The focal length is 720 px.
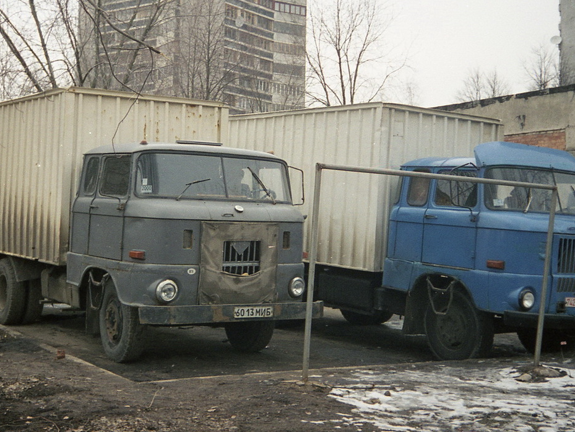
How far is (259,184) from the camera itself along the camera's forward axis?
27.3 ft

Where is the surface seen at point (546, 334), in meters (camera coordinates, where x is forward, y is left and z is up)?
(9.07, -3.23, -1.47)

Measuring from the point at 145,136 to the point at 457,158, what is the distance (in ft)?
13.3

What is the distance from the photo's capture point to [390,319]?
13.0 meters

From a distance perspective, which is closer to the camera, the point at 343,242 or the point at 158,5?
the point at 343,242

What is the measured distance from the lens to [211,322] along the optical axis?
24.6 feet

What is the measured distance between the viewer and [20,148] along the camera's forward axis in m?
10.5

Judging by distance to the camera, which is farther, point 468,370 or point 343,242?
point 343,242

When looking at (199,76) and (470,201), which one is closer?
(470,201)

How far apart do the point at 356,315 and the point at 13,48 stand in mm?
10632

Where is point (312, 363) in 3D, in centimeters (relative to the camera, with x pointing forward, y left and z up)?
(843, -30, -171)

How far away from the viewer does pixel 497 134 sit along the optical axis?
1076 centimetres

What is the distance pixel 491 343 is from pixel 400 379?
209 cm

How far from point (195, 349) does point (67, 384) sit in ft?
10.2

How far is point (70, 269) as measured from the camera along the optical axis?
8.92 metres

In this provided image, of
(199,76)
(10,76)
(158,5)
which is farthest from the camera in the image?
(199,76)

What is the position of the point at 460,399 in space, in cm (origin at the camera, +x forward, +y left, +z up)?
(594, -142, -150)

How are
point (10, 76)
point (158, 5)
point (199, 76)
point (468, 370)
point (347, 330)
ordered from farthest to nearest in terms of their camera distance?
point (199, 76) → point (158, 5) → point (10, 76) → point (347, 330) → point (468, 370)

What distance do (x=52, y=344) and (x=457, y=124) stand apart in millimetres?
6270

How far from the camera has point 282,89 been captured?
3806cm

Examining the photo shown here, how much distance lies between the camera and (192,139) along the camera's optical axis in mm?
10100

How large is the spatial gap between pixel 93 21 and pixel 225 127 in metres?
2.46

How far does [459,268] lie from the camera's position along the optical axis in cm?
837
